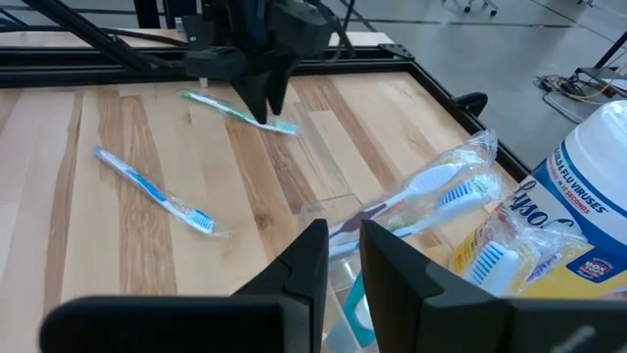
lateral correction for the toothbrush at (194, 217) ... Left by 13.5 cm
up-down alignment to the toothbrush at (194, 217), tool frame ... Down by 9.8 cm
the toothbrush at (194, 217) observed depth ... 33.1 cm
